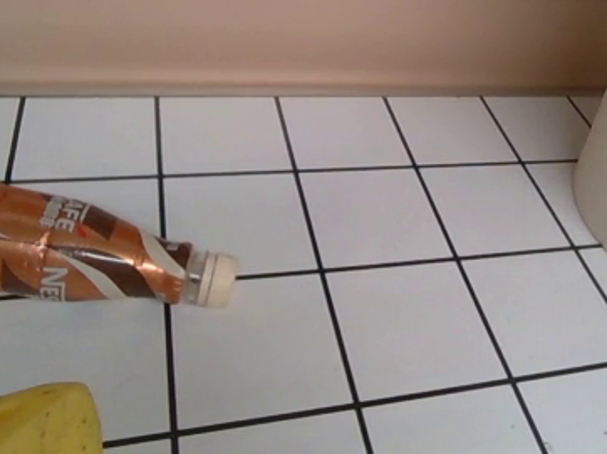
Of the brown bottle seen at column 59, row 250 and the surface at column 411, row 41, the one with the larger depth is the surface at column 411, row 41.
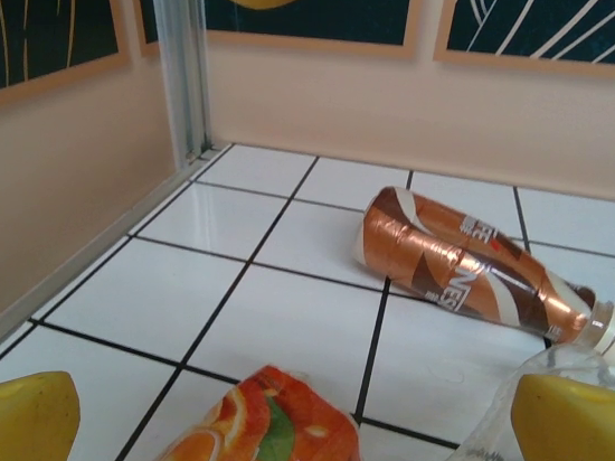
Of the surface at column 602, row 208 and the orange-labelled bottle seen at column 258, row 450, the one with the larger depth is the surface at column 602, row 208.
